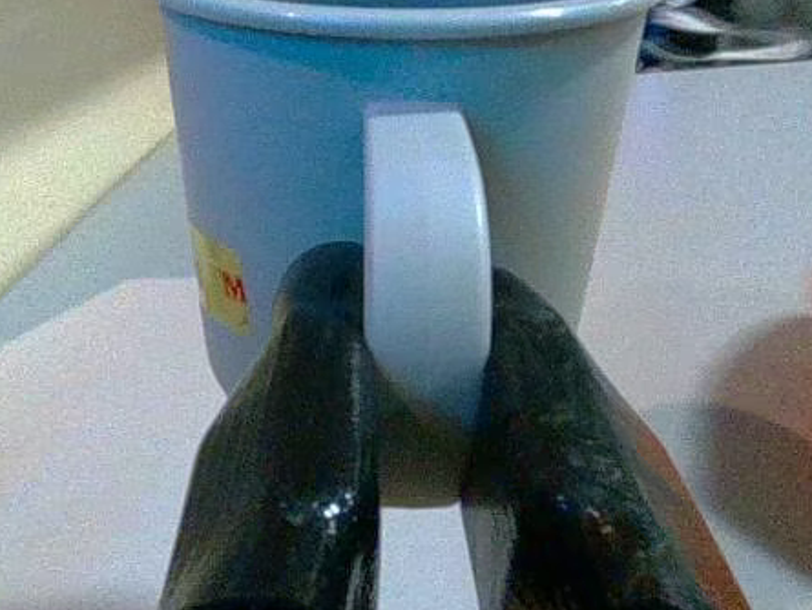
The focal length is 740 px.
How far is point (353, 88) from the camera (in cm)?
8.8
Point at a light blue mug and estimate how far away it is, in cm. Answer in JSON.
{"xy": [400, 121], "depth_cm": 8.4}
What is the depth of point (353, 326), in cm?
7.2
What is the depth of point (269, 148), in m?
0.100
